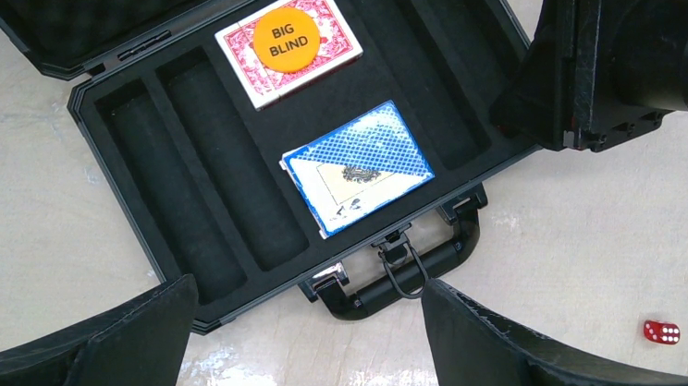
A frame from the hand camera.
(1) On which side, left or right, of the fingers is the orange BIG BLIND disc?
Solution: Left.
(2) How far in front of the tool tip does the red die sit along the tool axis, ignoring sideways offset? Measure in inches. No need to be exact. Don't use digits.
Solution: Three inches.
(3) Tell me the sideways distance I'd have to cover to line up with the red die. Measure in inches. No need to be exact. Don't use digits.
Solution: Right by eleven inches.
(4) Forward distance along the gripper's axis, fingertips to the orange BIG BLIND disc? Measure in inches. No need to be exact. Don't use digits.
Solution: Eight inches.
